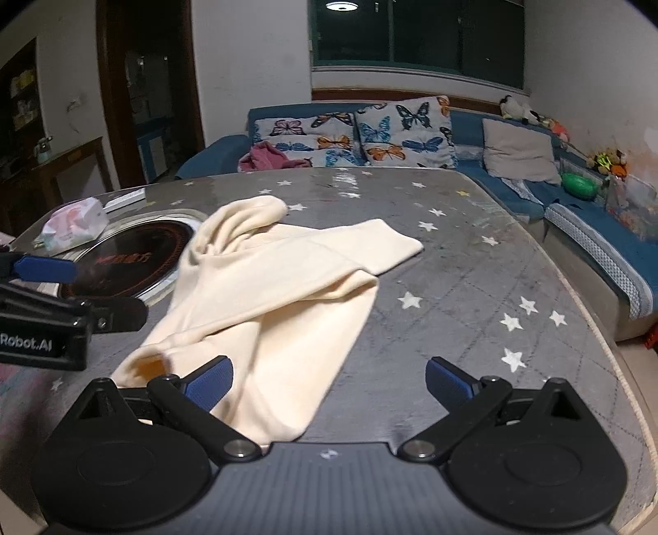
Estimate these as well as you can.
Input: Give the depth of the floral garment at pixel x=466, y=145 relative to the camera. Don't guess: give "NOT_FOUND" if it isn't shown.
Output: NOT_FOUND
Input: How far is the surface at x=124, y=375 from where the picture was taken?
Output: 0.17 m
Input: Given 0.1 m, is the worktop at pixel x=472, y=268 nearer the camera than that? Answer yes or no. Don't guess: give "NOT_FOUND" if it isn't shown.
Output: no
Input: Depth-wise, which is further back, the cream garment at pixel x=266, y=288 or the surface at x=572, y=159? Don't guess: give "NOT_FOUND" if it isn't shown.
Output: the surface at x=572, y=159
